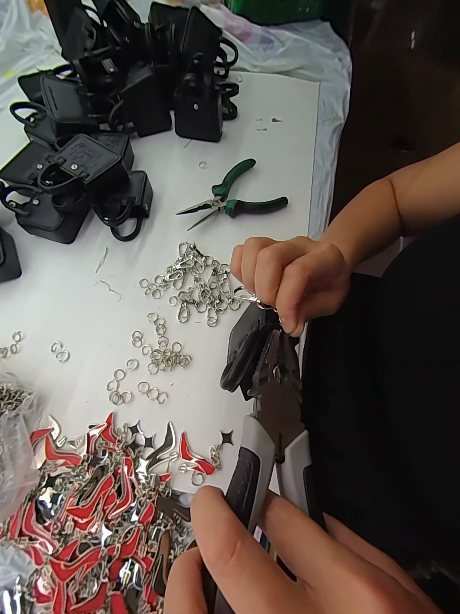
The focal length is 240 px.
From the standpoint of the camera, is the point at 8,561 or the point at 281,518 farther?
the point at 8,561

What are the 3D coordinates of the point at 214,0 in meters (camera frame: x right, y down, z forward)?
(-0.036, -0.672, 0.489)

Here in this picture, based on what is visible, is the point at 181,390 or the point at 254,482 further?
the point at 181,390

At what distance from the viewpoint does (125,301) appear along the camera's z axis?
304 millimetres

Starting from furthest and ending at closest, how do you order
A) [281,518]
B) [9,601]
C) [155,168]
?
[155,168], [9,601], [281,518]

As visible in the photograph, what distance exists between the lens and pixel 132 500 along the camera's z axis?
9.28 inches

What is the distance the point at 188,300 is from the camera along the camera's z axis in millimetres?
308

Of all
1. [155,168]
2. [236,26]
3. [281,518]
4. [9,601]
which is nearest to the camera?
[281,518]

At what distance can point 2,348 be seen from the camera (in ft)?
0.896

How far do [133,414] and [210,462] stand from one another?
0.311 ft

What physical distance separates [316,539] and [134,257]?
1.052 feet

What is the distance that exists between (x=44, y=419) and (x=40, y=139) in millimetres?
401

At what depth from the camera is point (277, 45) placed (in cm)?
48.8

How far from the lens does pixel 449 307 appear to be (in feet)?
1.258

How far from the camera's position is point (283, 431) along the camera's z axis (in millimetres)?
145

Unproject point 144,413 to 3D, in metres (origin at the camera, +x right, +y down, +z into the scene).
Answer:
(-0.095, 0.113, 0.267)

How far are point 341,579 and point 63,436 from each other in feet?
0.882

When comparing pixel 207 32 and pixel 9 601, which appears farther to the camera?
pixel 207 32

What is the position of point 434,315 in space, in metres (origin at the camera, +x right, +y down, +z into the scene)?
(0.305, 0.010, 0.389)

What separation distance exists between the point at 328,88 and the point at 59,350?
0.645 meters

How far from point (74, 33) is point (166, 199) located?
333mm

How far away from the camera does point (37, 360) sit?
0.273m

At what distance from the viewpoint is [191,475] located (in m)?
0.253
